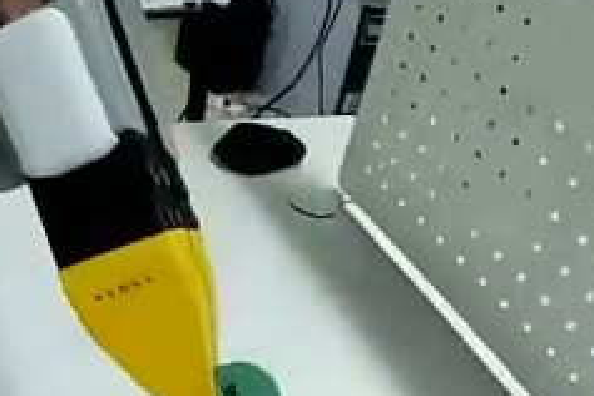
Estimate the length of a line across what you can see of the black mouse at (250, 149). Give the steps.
Actual span ~ 9.9 cm
Opposite edges: (214, 149), (304, 149)
Span in the image = 304 - 214 = 90 px
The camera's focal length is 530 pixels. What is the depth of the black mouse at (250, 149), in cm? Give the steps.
Distance = focal length * actual span / span in the image = 530 * 9.9 / 90 = 58.3 cm
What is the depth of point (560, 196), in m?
0.29
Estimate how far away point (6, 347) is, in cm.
30.0
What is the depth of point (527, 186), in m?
0.31
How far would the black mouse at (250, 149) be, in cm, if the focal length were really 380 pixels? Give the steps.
Distance = focal length * actual span / span in the image = 380 * 9.9 / 90 = 41.8 cm
